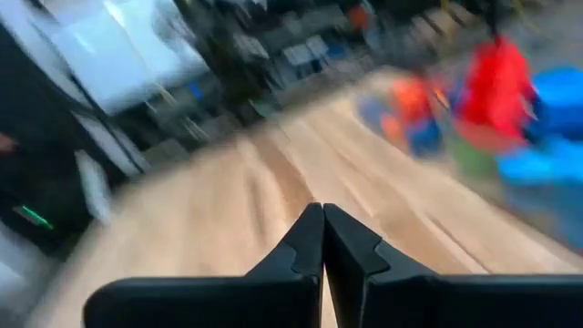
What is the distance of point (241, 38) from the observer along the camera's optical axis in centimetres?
54.4

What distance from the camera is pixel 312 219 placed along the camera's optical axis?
0.296 feet

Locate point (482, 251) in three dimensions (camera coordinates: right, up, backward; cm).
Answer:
(15.4, -7.2, -24.4)

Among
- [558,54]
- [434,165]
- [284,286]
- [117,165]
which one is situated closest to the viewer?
[284,286]

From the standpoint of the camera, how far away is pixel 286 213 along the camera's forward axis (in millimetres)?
392

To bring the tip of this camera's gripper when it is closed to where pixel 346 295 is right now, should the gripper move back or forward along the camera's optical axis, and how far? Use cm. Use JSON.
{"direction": "back", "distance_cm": 3.7}

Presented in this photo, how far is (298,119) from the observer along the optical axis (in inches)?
27.05

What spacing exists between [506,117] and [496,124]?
2.0cm

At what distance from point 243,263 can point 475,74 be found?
12.46 inches

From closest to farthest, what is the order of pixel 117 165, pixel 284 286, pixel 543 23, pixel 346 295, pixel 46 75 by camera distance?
pixel 284 286, pixel 346 295, pixel 46 75, pixel 117 165, pixel 543 23

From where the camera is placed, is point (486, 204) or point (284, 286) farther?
point (486, 204)

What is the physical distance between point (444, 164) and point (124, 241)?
50.9 centimetres

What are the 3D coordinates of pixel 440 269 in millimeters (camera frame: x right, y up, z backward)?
(120, -87, -246)

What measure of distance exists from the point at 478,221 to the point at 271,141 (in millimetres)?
438

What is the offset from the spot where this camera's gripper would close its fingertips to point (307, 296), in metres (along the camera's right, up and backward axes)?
(-0.009, 0.003, 0.073)

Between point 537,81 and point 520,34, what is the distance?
363.6cm

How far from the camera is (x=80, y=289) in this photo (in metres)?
0.42

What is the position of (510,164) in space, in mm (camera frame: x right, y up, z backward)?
(189, 0, -261)

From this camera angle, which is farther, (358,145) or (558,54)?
(558,54)

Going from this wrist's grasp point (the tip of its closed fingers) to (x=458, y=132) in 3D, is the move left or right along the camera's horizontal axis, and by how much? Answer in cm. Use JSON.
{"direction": "right", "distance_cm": 14.3}

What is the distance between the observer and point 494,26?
3253 millimetres

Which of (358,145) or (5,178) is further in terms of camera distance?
(5,178)

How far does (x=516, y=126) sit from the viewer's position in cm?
26.6

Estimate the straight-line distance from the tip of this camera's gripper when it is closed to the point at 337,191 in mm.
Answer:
286

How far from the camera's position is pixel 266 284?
0.04 metres

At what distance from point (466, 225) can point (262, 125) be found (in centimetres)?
55.0

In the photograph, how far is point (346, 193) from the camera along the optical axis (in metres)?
0.38
